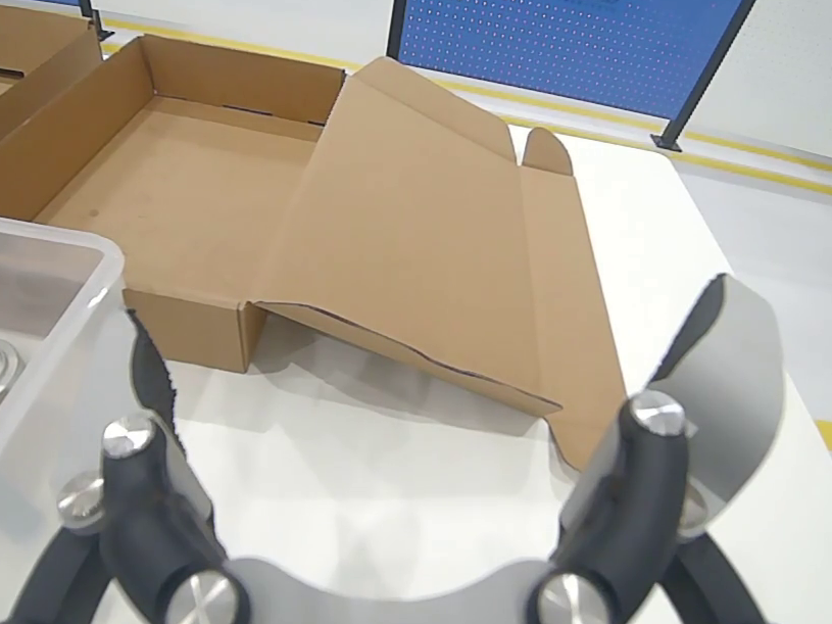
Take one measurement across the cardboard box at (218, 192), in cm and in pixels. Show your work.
True span ~ 48.0 cm
Edge pixels: (7, 137), (602, 294)
Span in pixels = sqrt((602 - 7)**2 + (294 - 137)**2) = 615 px
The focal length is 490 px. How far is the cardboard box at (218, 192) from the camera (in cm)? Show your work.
Distance from the camera = focal length * true span / span in pixels = 490 * 48.0 / 615 = 38.2 cm
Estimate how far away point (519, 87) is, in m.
2.430
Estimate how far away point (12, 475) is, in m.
0.186
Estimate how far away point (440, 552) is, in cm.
26.0
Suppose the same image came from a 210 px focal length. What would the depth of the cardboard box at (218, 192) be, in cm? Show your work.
Distance from the camera = focal length * true span / span in pixels = 210 * 48.0 / 615 = 16.4 cm
